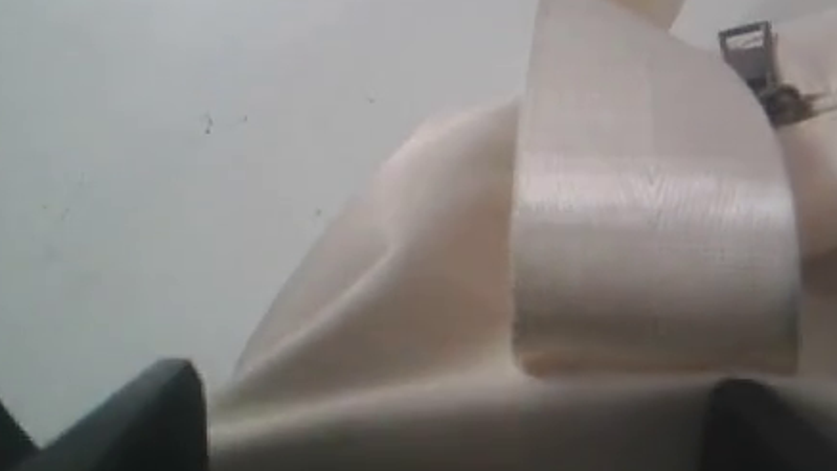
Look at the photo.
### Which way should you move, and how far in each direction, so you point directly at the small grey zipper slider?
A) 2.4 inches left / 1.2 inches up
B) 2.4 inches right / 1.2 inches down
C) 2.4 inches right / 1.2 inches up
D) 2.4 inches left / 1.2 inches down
C) 2.4 inches right / 1.2 inches up

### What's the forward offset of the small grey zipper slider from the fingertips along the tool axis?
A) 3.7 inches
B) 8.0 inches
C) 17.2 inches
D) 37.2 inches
A) 3.7 inches

